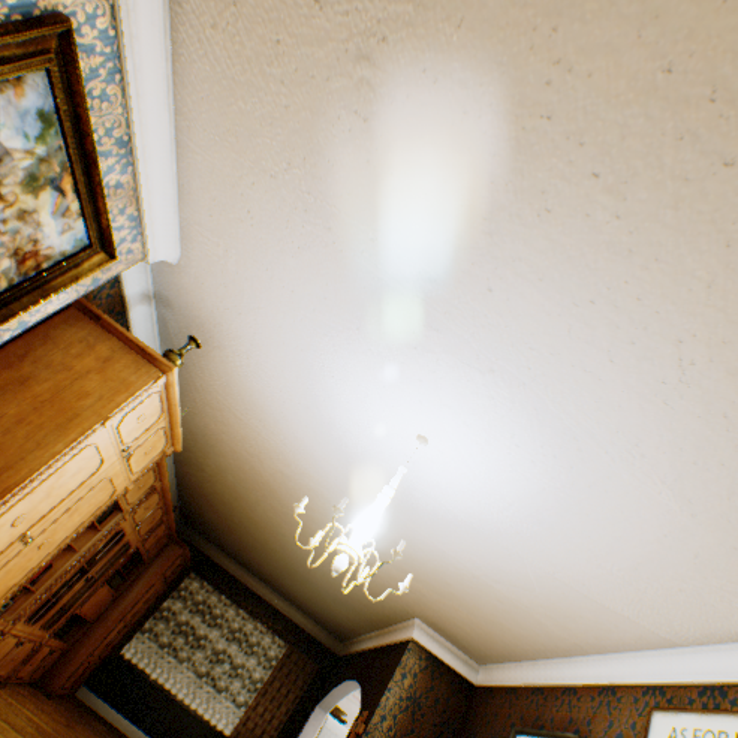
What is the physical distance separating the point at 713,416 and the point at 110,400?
144 inches

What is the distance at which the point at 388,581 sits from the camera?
588 centimetres

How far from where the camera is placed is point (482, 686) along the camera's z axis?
19.2 feet

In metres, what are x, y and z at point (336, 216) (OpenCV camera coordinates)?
(-0.18, -0.84, 2.75)

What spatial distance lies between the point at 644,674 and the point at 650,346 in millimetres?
3171

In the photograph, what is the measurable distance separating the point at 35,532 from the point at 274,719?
23.9 feet

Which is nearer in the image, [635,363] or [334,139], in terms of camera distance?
[635,363]

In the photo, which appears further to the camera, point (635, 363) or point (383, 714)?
point (383, 714)

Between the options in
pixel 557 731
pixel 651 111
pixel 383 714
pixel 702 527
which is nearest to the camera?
pixel 651 111

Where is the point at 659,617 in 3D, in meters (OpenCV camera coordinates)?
(2.19, 1.87, 3.39)

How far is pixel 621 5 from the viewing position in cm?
159

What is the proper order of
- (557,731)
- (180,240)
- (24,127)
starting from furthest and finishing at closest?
(557,731)
(180,240)
(24,127)

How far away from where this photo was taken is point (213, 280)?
12.4ft

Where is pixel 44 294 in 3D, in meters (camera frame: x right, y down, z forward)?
(-1.94, -0.43, 2.99)

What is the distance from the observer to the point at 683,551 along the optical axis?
286cm

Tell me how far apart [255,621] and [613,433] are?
8962 mm

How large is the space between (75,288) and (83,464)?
122 cm

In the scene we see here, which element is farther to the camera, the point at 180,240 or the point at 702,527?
the point at 180,240

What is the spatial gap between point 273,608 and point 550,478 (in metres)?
8.29

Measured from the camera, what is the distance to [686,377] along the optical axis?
2.19m

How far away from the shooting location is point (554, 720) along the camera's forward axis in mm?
4297

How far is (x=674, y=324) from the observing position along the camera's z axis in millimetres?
2076

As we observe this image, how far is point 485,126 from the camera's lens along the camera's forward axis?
2.03 m
